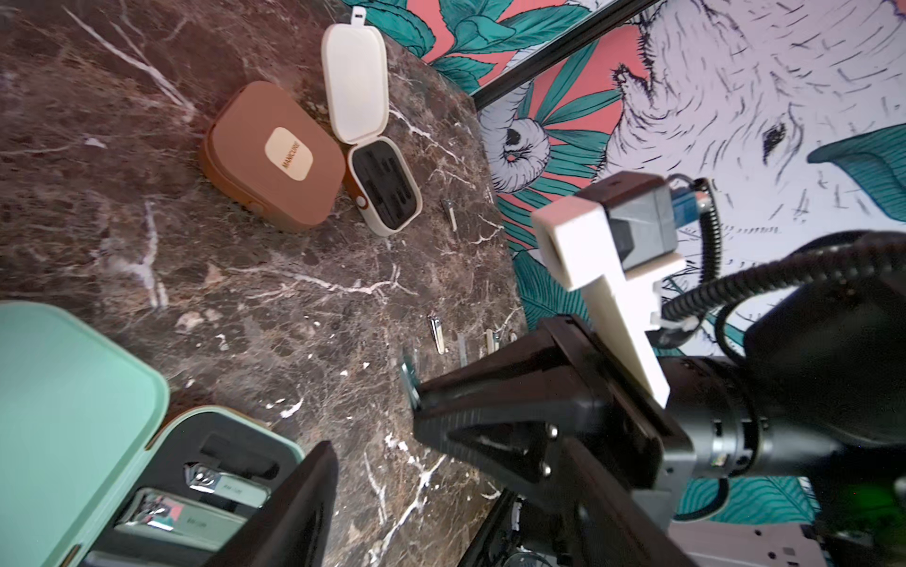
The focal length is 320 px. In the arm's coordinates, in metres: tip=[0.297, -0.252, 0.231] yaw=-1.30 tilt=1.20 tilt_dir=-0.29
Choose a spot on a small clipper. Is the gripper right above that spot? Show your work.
Small clipper: at (205, 479)
Going straight down, the gripper lands at: (191, 445)
Offset right in the picture ≈ 0.012 m
Offset up in the picture ≈ -0.019 m
Picture right, in the arm's axes = (cos(yaw), sin(yaw)) = (cos(-1.30), sin(-1.30)) = (0.267, -0.964)
Picture up, in the arm's axes = (-sin(yaw), cos(yaw)) = (0.964, 0.267)
Move = offset right × picture right + offset up × picture up = 0.012 × (0.267, -0.964) + (-0.019) × (0.964, 0.267) = (-0.015, -0.017) m
New position = tip + move = (0.297, -0.252) + (-0.015, -0.017) = (0.282, -0.269) m
Length of the move = √((-0.015)² + (-0.017)²) = 0.023 m
Lined up (within 0.02 m)? 0.023 ≥ 0.02, so no
